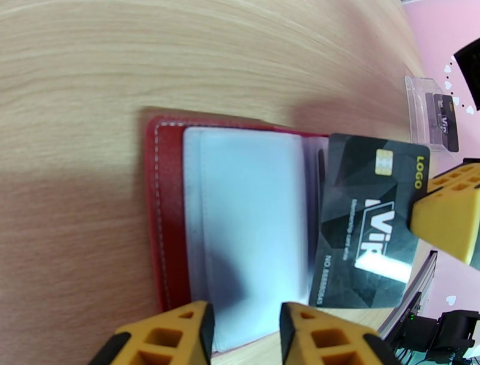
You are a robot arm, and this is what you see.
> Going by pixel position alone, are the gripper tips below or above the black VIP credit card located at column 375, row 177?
below
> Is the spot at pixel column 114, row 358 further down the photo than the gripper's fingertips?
yes
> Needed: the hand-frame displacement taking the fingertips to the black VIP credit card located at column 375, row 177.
0.059 metres to the right, then 0.040 metres up, then 0.036 metres forward
